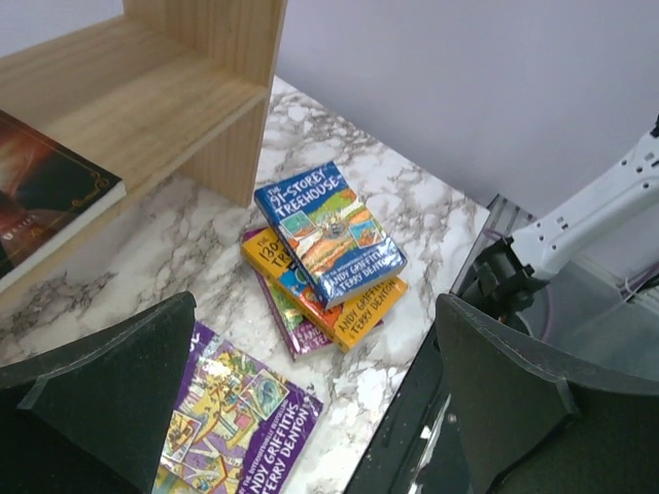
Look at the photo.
If pixels are streamed from the bottom row upward, does the purple book at (243, 422) arrive after the orange-yellow book at (348, 321)?
no
If the arm adds an item to the right end of the row formed by the orange-yellow book at (348, 321) and the purple book at (243, 422), which one does it go next to, the purple book at (243, 422) or the orange-yellow book at (348, 321)?
the orange-yellow book
So that the arms' paths don't cross, which object should the right-hand arm in the image handle, the blue book at (344, 252) or the purple book at (243, 422)?
the blue book
